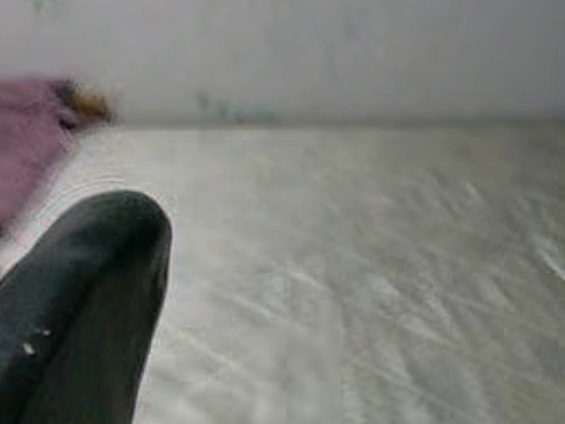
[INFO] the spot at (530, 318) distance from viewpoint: 0.808 meters
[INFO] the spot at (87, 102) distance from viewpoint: 1.391 meters
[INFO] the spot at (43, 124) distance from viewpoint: 1.326 meters
